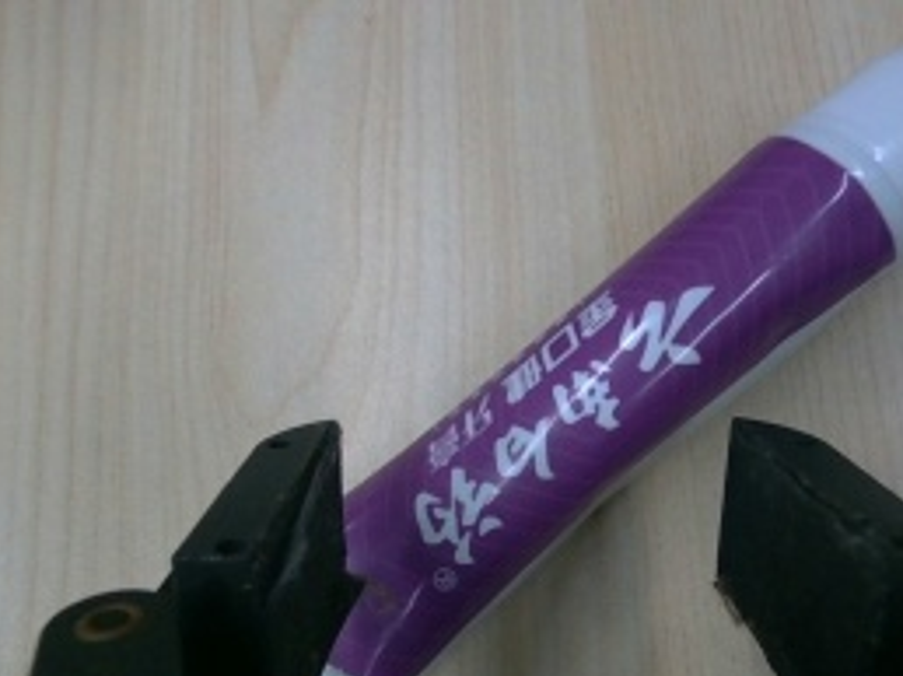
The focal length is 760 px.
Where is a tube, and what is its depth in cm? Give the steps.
Pixel: (838, 194)
Edges: (512, 366), (617, 484)
Apparent size = sqrt((617 - 512)^2 + (484 - 366)^2) = 158 px
Real size: about 2.4 cm
Depth = focal length * real size / apparent size = 760 * 2.4 / 158 = 11.5 cm
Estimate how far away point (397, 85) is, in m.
0.16
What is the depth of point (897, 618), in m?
0.07
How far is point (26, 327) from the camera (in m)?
0.16
